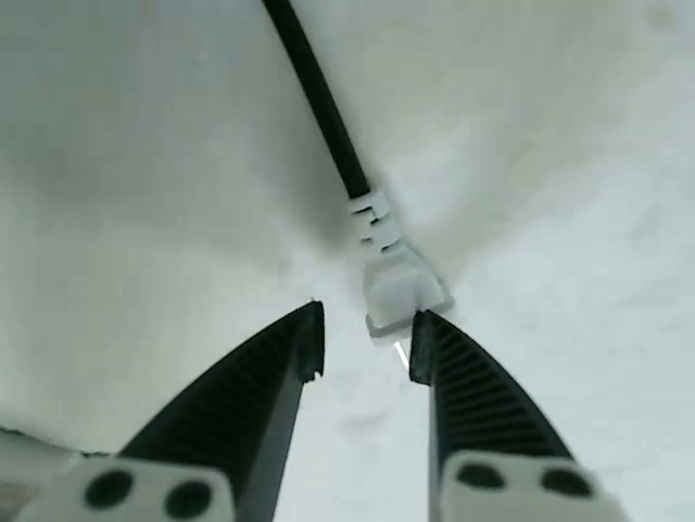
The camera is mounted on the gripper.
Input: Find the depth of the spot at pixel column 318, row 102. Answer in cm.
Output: Approx. 11.0cm.
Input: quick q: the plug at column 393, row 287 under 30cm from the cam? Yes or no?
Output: Yes.
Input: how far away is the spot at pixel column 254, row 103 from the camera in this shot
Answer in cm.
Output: Approx. 11.2cm.
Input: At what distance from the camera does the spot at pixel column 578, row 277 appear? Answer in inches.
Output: Approx. 5.1in.
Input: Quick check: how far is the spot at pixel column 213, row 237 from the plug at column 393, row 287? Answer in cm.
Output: Approx. 5.0cm.
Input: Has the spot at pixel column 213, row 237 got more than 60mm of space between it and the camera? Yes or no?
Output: Yes.
